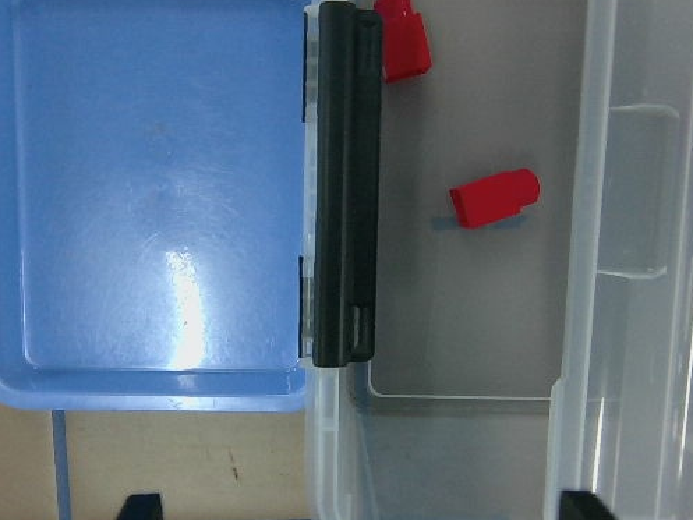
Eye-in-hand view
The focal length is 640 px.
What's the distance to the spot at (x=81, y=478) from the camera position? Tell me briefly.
The estimated depth of the spot at (x=81, y=478) from the camera is 50.1 cm.
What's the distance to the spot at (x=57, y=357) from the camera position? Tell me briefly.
The estimated depth of the spot at (x=57, y=357) from the camera is 49.0 cm.
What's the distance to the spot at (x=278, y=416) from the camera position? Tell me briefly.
The estimated depth of the spot at (x=278, y=416) from the camera is 50.3 cm.
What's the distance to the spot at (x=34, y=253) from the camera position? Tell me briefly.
The estimated depth of the spot at (x=34, y=253) from the camera is 48.2 cm.
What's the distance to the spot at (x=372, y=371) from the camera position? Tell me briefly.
The estimated depth of the spot at (x=372, y=371) from the camera is 50.2 cm.
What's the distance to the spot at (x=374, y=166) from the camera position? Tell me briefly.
The estimated depth of the spot at (x=374, y=166) from the camera is 32.7 cm.
